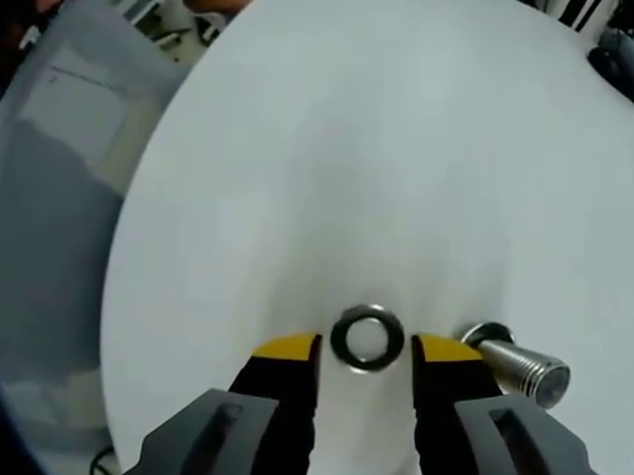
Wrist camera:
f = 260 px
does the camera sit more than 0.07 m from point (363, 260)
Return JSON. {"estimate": true}
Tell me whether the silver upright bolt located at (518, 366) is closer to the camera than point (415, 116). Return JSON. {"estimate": true}
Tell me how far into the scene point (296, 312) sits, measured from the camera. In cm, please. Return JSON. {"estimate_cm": 13.0}
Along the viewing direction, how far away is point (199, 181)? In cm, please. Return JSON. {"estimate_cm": 15.8}
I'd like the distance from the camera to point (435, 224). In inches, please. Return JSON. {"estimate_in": 4.9}
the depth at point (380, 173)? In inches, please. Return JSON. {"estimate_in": 5.4}
